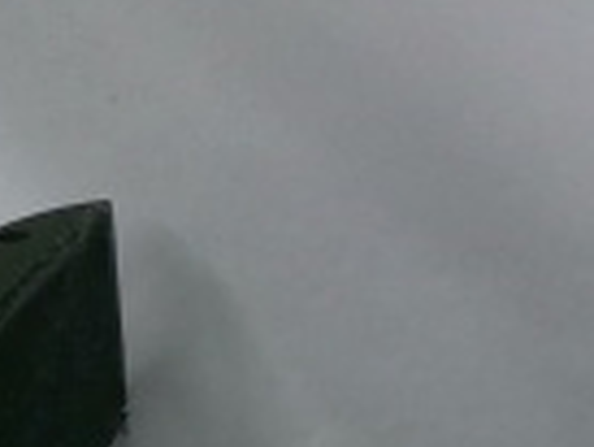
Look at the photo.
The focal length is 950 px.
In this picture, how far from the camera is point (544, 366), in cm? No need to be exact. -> 11 centimetres
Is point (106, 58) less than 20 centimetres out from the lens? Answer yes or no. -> Yes
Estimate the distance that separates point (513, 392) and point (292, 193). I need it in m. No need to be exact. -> 0.04 metres
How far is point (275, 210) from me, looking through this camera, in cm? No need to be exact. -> 11 centimetres
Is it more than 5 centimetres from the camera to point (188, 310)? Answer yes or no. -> Yes
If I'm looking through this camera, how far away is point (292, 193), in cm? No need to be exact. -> 12 centimetres
